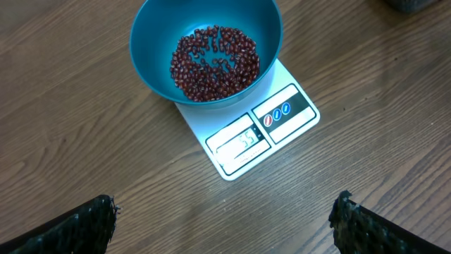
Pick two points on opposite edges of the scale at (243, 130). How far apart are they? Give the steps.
Physical size ≈ 15.3 cm
Edges: (200, 144), (297, 82)
Apparent size = √((297 - 200)² + (144 - 82)²) = 115 px
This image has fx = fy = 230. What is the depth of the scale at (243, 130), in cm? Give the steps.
Depth = focal length · physical size / apparent size = 230 · 15.3 / 115 = 30.6 cm
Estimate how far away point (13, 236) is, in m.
0.313
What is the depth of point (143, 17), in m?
0.264
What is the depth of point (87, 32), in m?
0.394
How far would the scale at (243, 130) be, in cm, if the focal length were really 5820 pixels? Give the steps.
Depth = focal length · physical size / apparent size = 5820 · 15.3 / 115 = 774.3 cm
